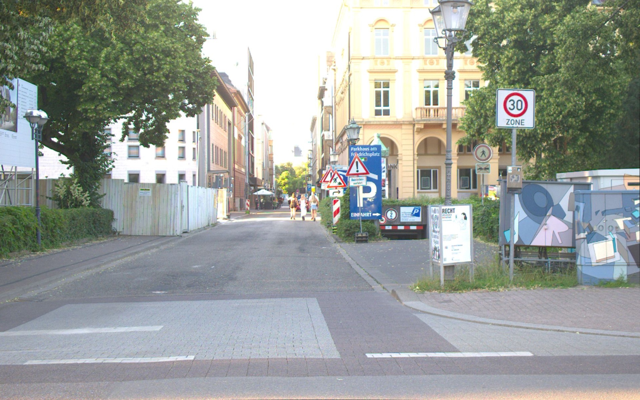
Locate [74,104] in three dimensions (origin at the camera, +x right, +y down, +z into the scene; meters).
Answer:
(-8.70, -3.24, 40.83)

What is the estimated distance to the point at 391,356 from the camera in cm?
1035

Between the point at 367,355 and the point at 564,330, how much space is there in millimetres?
3085

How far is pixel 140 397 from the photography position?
8.15m

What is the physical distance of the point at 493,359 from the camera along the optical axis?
10.2 metres

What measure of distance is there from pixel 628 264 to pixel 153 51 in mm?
24813

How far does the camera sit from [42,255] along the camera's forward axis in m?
28.4

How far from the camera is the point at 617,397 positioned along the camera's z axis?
8.14m

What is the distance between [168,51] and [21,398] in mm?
31189

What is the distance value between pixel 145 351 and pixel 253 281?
32.8 feet

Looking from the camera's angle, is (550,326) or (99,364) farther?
(550,326)

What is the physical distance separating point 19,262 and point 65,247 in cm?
651

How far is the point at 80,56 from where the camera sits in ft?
123

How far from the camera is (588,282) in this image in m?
17.0

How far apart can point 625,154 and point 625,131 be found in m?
1.22

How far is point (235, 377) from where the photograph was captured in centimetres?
907

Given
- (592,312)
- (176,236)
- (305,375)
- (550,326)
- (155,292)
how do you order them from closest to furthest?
(305,375) → (550,326) → (592,312) → (155,292) → (176,236)

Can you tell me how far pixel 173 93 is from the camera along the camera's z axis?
46.7 metres

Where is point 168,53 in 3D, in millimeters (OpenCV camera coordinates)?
(-5042, -4764, 38573)

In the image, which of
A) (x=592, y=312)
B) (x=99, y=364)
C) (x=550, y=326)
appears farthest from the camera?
(x=592, y=312)

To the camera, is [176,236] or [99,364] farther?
[176,236]

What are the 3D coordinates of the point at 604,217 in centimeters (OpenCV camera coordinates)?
(423, 32, 1687)

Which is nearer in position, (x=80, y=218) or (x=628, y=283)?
(x=628, y=283)
